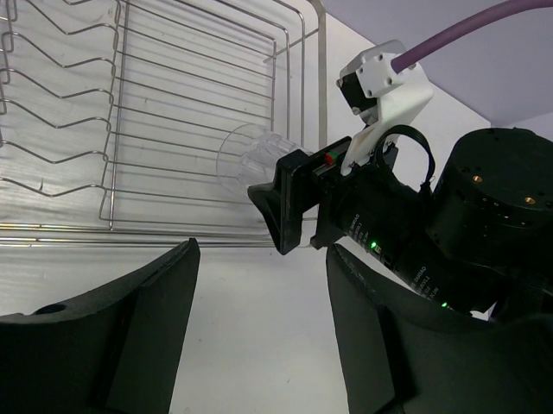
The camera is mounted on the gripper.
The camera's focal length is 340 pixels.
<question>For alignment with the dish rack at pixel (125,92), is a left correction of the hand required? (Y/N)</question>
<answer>Y</answer>
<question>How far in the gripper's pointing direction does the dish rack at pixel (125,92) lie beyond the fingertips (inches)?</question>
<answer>approx. 10.4 inches</answer>
